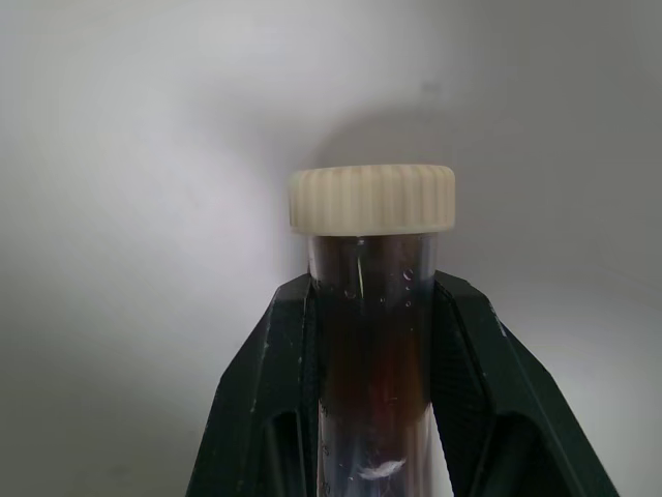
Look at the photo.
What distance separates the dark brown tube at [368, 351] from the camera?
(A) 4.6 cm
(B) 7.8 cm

(B) 7.8 cm

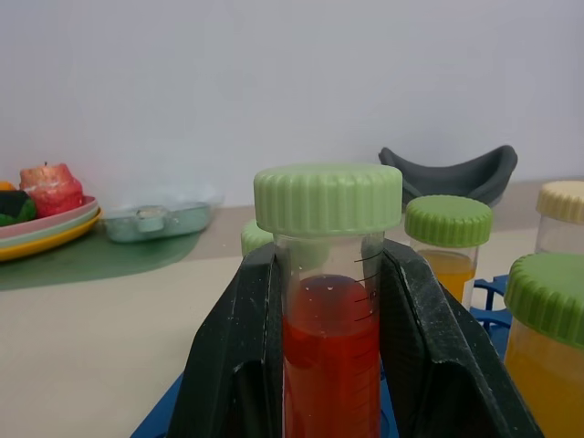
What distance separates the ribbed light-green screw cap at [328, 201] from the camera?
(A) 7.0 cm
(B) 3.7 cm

(A) 7.0 cm

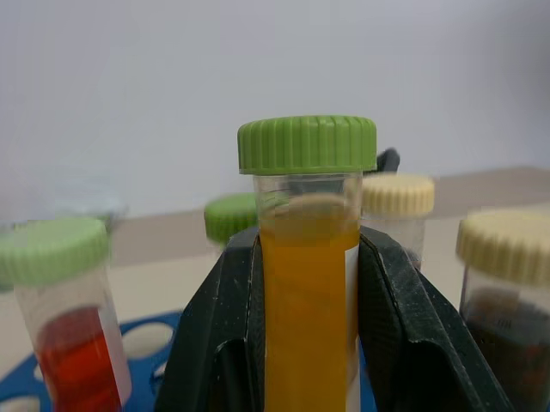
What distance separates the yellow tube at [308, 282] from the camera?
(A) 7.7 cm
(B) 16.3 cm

(A) 7.7 cm

